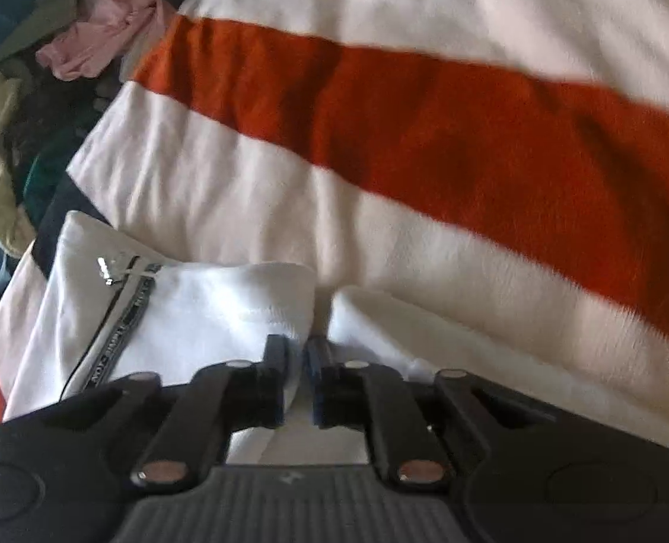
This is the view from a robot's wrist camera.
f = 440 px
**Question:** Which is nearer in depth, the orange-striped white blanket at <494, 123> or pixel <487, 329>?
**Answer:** pixel <487, 329>

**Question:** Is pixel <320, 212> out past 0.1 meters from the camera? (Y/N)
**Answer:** Y

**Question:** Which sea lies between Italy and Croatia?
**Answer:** The Adriatic Sea

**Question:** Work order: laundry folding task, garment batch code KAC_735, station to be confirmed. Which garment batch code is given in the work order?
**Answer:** The garment batch code is KAC_735.

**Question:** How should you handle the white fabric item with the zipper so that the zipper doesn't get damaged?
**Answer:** Grip the cloth, not the zipper.

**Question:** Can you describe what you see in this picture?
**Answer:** A black gripper is positioned over a white piece of clothing with a zipper, which lies on a pale fabric with a broad reddish-orange stripe, with more cloth items piled in the top left corner.

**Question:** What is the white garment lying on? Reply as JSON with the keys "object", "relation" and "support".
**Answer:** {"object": "white garment", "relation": "on", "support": "striped blanket"}

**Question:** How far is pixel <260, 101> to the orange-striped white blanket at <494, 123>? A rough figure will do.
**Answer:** 0.16 meters

